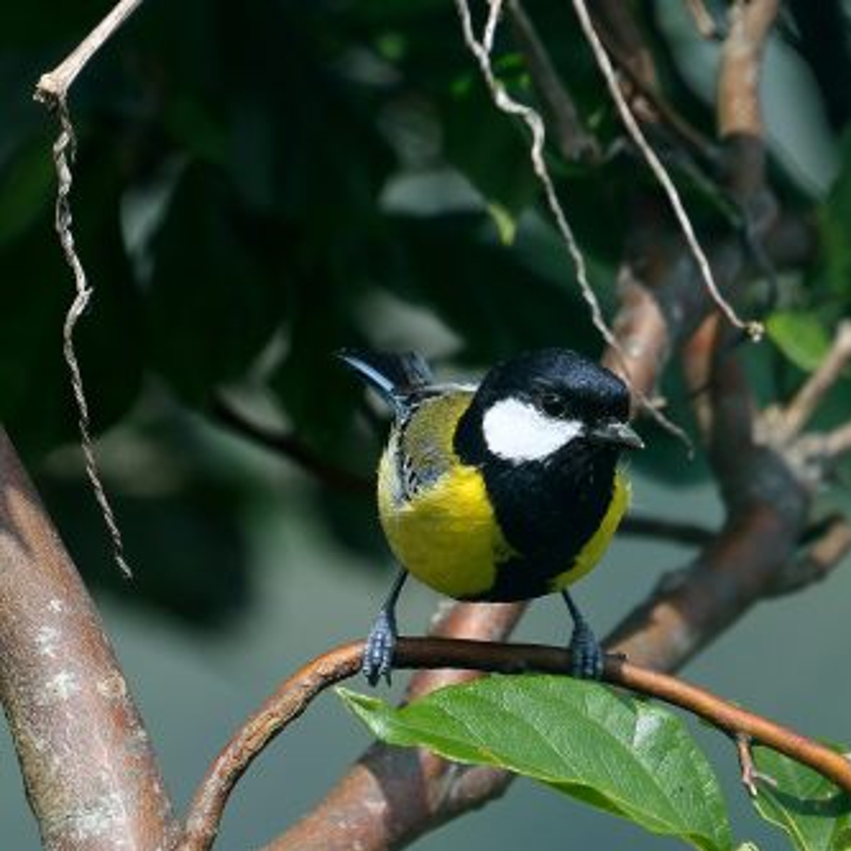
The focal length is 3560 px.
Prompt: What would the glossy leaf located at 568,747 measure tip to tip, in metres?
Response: 0.067

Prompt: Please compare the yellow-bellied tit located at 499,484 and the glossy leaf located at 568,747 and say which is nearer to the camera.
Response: glossy leaf

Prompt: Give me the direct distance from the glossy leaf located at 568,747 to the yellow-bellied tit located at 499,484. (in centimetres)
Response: 14.2

